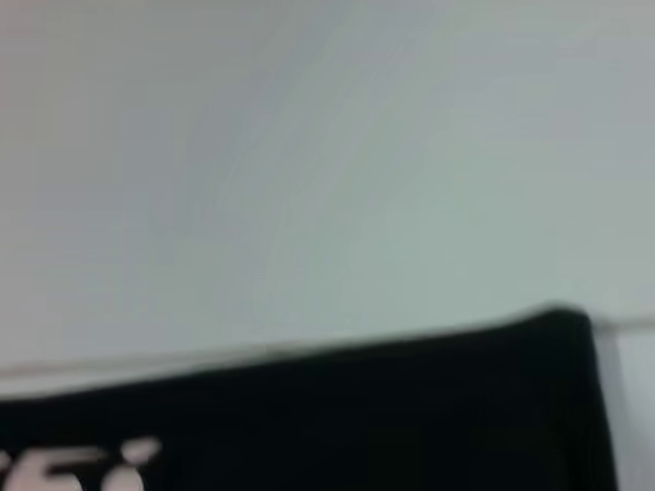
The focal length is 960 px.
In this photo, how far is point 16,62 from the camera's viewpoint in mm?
604

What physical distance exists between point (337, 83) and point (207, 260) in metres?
0.12

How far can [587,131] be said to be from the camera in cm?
39.4

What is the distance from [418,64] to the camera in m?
0.47

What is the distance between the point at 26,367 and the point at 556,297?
0.22 metres

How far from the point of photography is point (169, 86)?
1.733ft

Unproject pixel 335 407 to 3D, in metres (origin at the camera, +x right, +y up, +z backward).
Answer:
(0.003, -0.055, -0.326)

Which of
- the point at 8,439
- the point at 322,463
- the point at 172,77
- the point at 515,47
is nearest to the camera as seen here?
the point at 322,463

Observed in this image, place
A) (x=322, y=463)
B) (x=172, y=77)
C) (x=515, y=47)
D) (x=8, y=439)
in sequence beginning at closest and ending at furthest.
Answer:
(x=322, y=463) < (x=8, y=439) < (x=515, y=47) < (x=172, y=77)

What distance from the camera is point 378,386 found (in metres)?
0.33

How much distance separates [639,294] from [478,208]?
7.9 cm

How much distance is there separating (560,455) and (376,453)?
56mm

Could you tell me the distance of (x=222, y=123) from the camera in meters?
0.49

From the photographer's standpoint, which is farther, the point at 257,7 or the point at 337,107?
the point at 257,7

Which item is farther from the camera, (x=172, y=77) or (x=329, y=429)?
(x=172, y=77)

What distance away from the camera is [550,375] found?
309 mm

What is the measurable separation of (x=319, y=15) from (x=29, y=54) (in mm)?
191

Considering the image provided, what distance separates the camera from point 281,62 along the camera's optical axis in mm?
510

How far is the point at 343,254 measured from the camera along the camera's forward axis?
1.276 ft

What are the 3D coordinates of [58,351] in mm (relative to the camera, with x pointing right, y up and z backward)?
(-110, -44, -400)

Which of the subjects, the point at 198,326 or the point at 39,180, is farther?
the point at 39,180

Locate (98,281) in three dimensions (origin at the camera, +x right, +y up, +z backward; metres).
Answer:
(-0.100, -0.016, -0.425)

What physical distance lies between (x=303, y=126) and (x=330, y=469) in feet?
0.67
